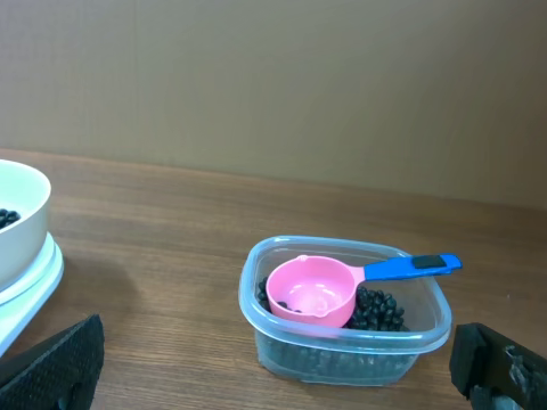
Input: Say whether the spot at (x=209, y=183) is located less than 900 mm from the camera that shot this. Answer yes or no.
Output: yes
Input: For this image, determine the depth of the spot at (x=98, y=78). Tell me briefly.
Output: 569 mm from the camera.
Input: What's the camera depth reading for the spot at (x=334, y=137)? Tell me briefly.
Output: Looks like 602 mm.
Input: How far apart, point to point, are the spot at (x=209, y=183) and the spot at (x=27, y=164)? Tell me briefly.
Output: Just about 279 mm.
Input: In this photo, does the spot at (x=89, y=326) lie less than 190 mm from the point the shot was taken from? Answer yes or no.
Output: yes
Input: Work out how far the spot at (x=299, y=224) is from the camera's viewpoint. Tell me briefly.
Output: I'd say 505 mm.
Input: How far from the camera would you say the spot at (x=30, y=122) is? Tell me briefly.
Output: 605 mm or so.
